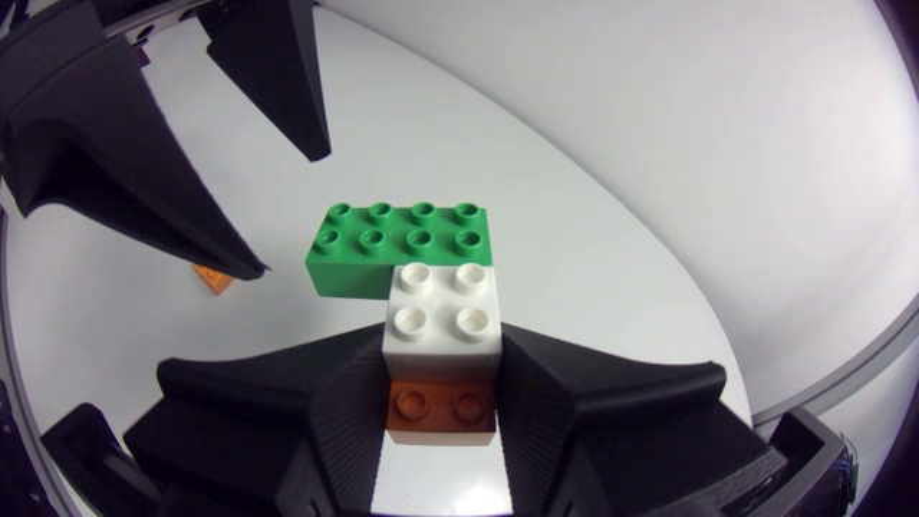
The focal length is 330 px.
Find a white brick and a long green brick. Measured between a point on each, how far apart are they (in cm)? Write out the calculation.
White brick: pixel (445, 309), depth: about 9.2 cm
Long green brick: pixel (402, 247), depth: about 11.1 cm
Offset across the image: about 2.3 cm
Depth offset = 11.1 - 9.2 = 1.9 cm
Distance = sqrt(offset across the image^2 + depth offset^2) = sqrt(2.3^2 + 1.9^2) = 3.0 cm
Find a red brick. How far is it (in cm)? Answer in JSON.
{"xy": [441, 410], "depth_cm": 8.6}
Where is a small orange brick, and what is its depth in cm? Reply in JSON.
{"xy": [216, 280], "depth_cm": 21.7}
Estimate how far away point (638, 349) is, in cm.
36.3
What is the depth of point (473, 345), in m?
0.083
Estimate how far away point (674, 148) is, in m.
0.473
